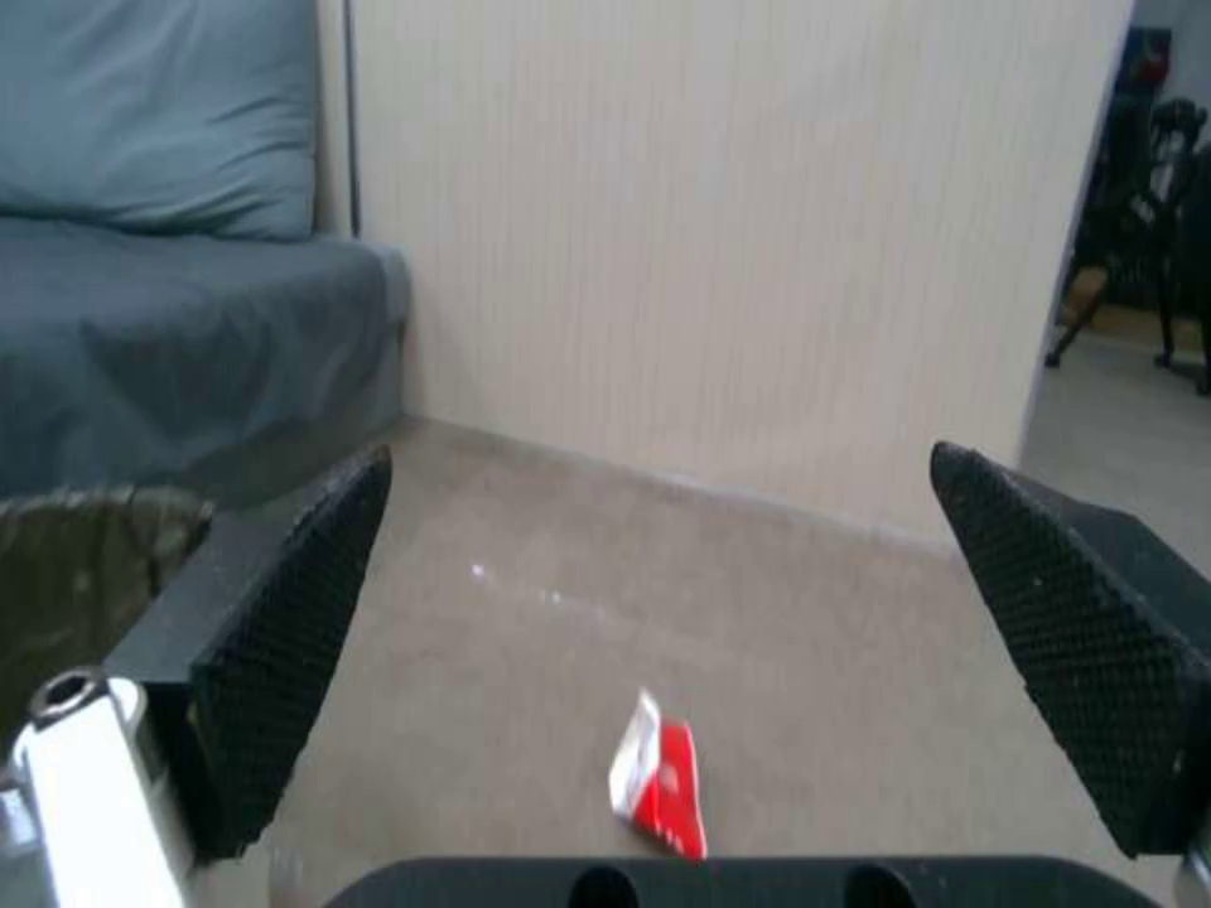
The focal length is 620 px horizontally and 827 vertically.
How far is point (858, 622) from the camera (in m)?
0.986
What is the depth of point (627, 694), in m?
0.783
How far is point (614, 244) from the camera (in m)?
1.219
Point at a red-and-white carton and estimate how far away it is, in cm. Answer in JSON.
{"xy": [659, 781], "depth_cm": 63.2}
